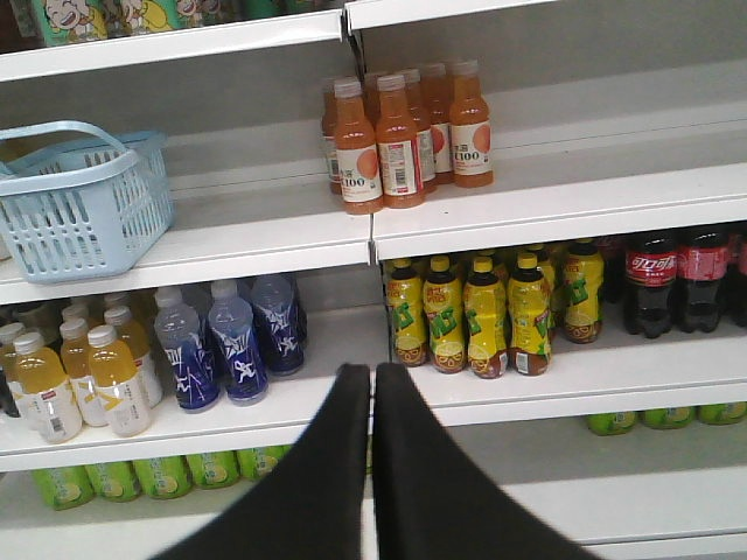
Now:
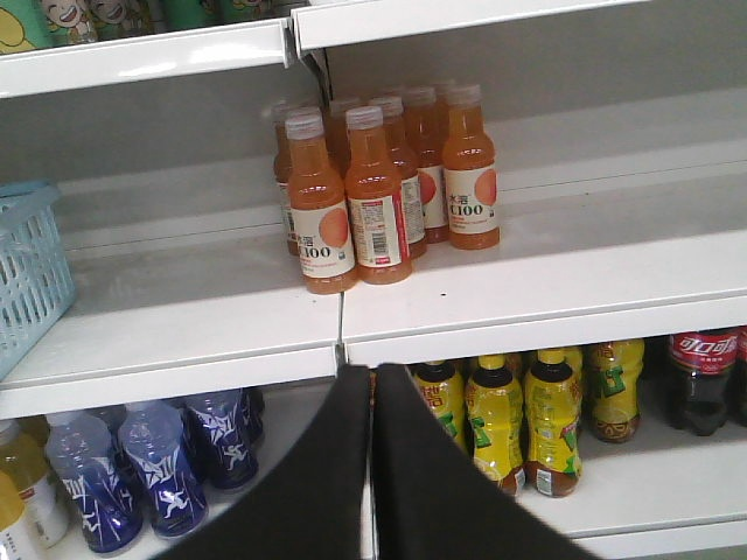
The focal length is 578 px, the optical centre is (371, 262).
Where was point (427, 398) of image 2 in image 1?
[434, 295]
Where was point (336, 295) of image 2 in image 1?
[368, 215]
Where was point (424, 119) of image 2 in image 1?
[436, 87]
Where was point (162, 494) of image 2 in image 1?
[237, 363]
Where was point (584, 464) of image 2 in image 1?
[555, 355]
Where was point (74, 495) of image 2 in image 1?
[173, 362]
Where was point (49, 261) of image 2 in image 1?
[160, 189]
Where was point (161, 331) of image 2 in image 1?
[242, 237]
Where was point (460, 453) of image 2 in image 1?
on the gripper
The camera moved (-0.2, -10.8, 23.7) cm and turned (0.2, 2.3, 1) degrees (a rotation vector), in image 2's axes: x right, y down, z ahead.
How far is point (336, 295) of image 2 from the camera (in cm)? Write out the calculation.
In image 1: (368, 215)
Lens distortion: small
Without the rotation = (368, 215) rotated by (-0.2, -2.3, -1) degrees = (344, 217)
Disparity in y = 217 − 295 = -78 px
Pixels from centre = 217 − 262 = -45 px
Depth = (focal length × move down − pixels from centre × move ahead) ÷ disparity = (578 × (-10.8) − (-45) × 23.7) ÷ (-78) = (-6242.4 − (-1066.5)) ÷ (-78) = -5175.9 ÷ (-78) = 66.4 cm
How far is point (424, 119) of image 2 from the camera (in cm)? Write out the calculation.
In image 1: (436, 87)
Lens distortion: small
Without the rotation = (436, 87) rotated by (-0.2, -2.3, -1) degrees = (410, 89)
Disparity in y = 89 − 119 = -30 px
Pixels from centre = 89 − 262 = -173 px
Depth = (focal length × move down − pixels from centre × move ahead) ÷ disparity = (578 × (-10.8) − (-173) × 23.7) ÷ (-30) = (-6242.4 − (-4100.1)) ÷ (-30) = -2142.3 ÷ (-30) = 71.4 cm
